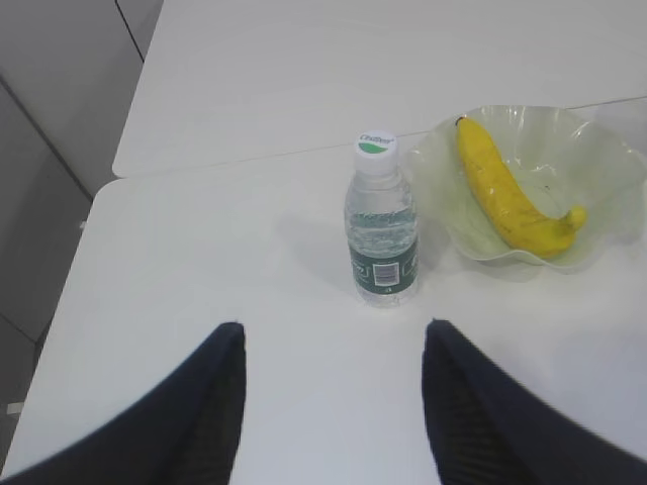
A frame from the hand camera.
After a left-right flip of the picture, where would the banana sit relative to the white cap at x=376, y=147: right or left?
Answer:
left
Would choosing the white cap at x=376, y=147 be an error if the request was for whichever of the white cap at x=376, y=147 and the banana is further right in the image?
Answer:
yes
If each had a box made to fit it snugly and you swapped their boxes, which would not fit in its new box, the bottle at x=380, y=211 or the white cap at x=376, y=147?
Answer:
the bottle
